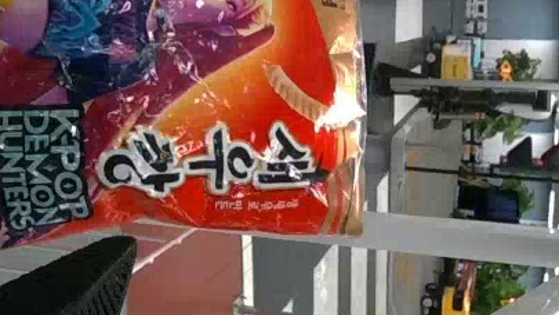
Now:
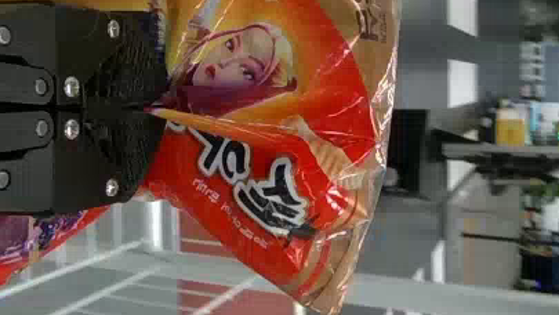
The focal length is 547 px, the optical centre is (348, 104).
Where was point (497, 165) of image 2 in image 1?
[443, 99]
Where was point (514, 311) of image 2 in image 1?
[534, 248]
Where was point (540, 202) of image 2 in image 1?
[480, 135]
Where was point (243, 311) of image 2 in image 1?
[190, 247]
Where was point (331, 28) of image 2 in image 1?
moved
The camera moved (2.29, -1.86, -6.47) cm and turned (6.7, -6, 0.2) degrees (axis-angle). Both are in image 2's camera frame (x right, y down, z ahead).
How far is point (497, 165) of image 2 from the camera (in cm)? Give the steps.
In image 1: (443, 99)
Lens distortion: small
Without the rotation = (443, 99) rotated by (-6.7, 6, -0.2) degrees = (504, 163)
Shift in x = 504 − 497 = 7 px, too small to triangulate
Depth by eye ≈ 366.2 cm
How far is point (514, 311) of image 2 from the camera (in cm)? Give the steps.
In image 1: (534, 248)
Lens distortion: small
Without the rotation = (534, 248) rotated by (-6.7, 6, -0.2) degrees = (610, 326)
Shift in x = 610 − 514 = 96 px
Pixels from centre = 610 − 348 = 262 px
Depth = (focal length × move right − pixels from centre × move ahead) ÷ shift = (547 × 2.29 − 262 × (-6.47)) ÷ 96 = (1252.63 − (-1695.14)) ÷ 96 = 2947.77 ÷ 96 = 30.7 cm
